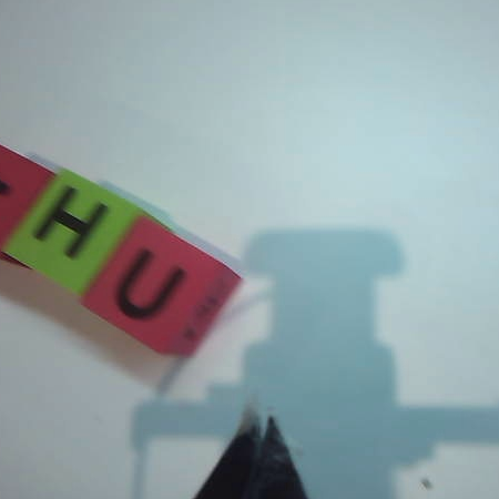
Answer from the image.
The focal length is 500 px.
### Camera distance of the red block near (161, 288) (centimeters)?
23.8

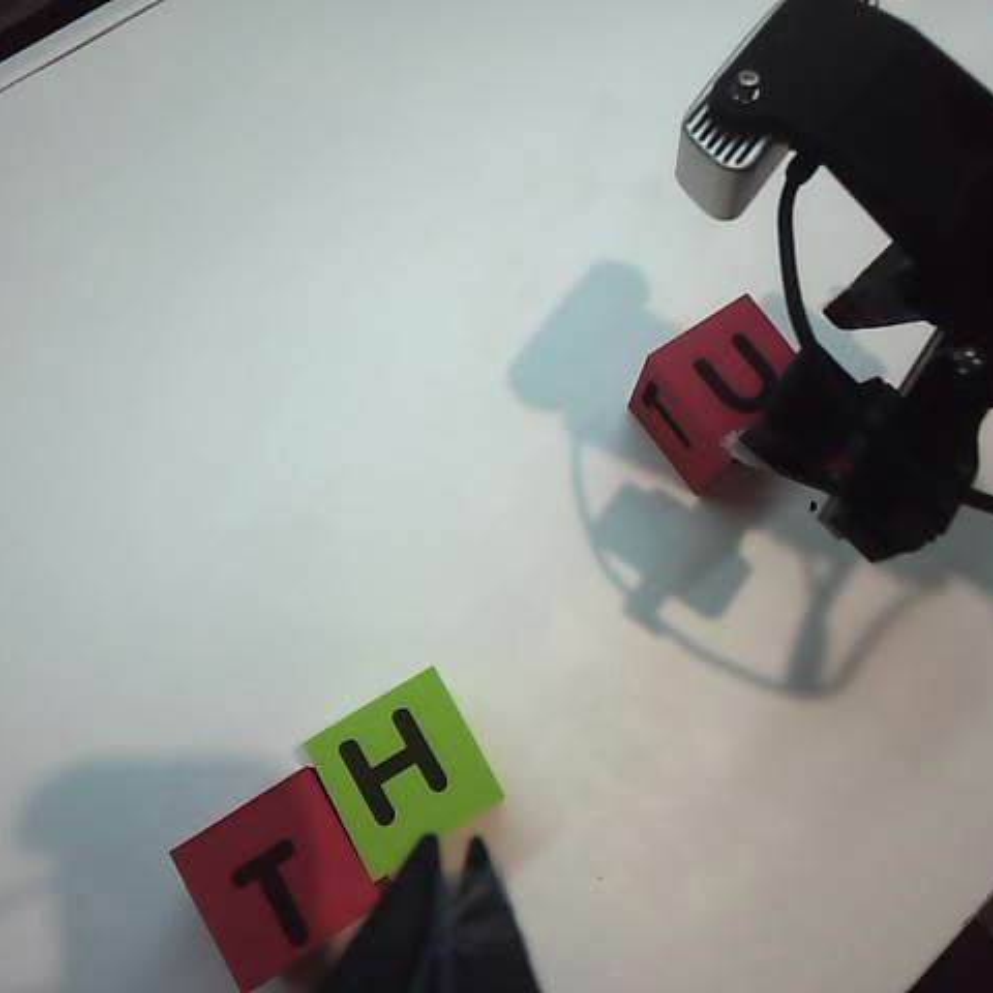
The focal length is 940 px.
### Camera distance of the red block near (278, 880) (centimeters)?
30.5

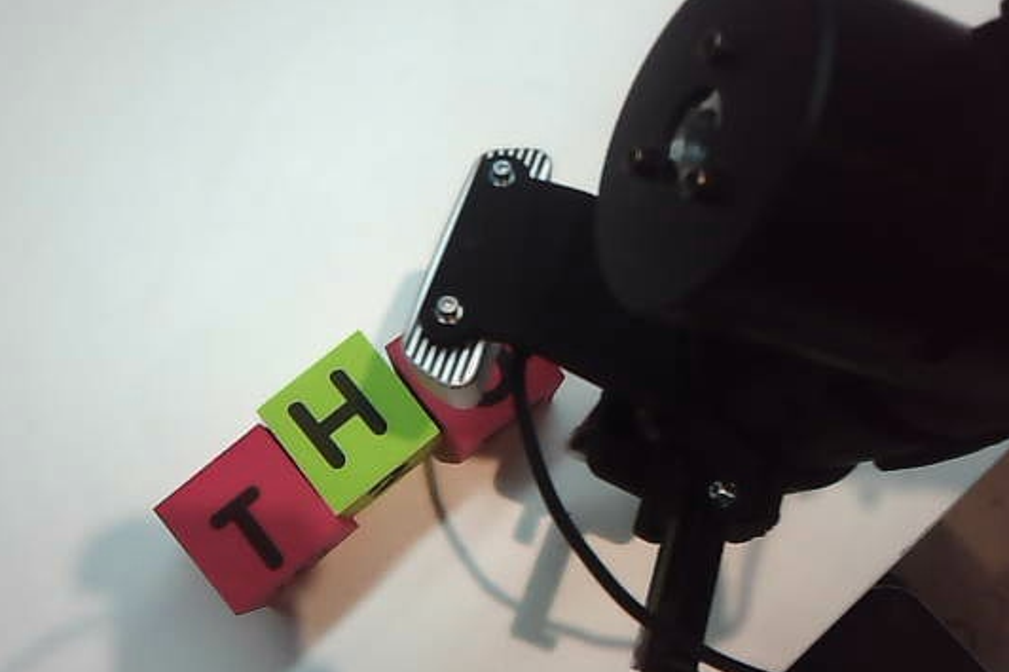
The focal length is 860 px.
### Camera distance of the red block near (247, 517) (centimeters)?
32.2

